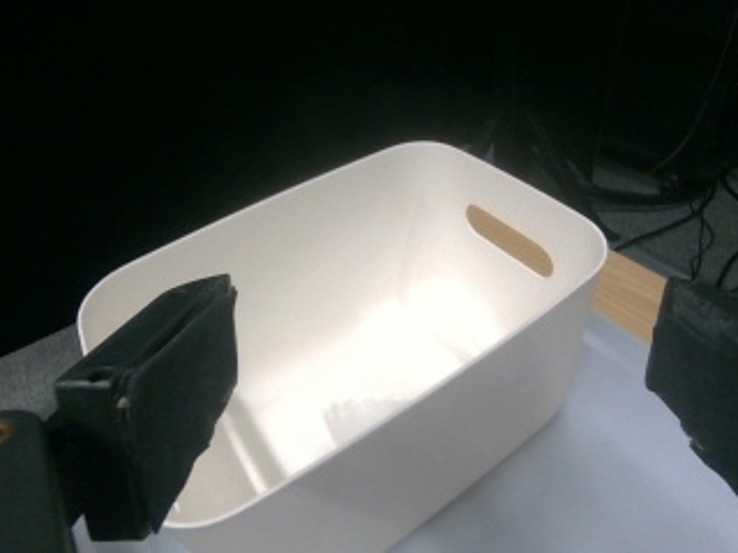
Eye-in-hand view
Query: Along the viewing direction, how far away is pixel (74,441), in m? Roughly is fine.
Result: Roughly 0.06 metres.
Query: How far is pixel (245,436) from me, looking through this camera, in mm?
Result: 370 millimetres or so.
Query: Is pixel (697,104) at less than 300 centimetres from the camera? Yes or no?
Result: yes
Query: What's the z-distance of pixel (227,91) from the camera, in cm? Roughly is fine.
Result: Close to 114 centimetres.
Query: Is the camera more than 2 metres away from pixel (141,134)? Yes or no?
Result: no
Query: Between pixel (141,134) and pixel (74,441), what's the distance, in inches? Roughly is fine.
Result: About 46 inches.
